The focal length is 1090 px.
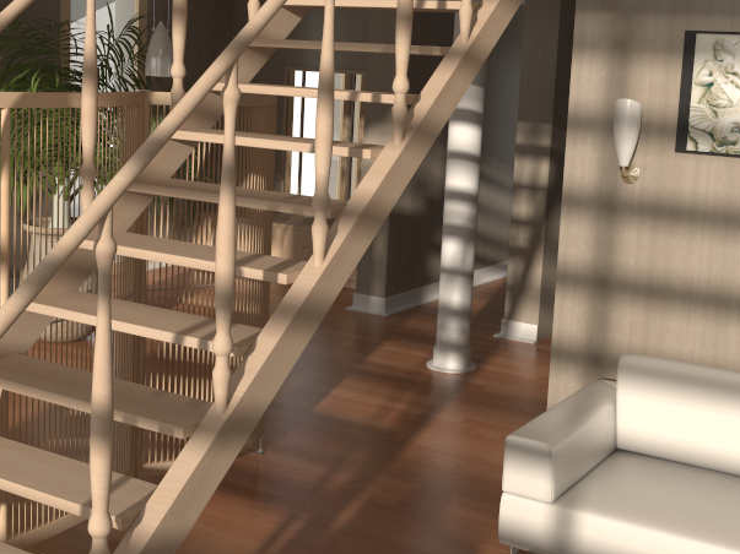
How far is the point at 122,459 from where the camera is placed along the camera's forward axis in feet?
14.1

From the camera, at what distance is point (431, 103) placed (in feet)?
11.7

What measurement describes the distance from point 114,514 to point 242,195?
1.15 m

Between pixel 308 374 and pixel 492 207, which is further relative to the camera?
pixel 492 207

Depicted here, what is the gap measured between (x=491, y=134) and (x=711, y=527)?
5.90 metres

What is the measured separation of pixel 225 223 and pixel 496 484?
2460 mm

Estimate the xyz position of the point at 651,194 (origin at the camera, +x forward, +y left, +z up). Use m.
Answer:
(4.44, -1.16, 0.34)

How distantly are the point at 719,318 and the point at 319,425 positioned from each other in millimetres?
2076

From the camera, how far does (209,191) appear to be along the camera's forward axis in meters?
3.53

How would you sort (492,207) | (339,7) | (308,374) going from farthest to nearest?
(492,207), (308,374), (339,7)

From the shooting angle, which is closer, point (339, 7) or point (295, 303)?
point (295, 303)

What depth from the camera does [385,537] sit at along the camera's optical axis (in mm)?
4237

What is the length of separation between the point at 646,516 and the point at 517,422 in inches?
83.0

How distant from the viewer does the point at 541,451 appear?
11.9 ft

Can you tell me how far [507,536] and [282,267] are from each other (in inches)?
50.4

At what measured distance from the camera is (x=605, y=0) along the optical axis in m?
4.42

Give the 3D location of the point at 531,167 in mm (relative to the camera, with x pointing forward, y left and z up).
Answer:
(7133, -1072, 727)

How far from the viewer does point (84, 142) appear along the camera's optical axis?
3583mm

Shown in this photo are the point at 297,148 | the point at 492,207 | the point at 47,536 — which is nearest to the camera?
the point at 297,148

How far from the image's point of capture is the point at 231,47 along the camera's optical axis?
106 inches

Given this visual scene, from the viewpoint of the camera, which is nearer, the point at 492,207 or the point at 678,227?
the point at 678,227

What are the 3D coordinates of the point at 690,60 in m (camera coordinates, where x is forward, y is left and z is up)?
(4.25, -1.28, 0.86)

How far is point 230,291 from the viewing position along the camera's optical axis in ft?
9.22
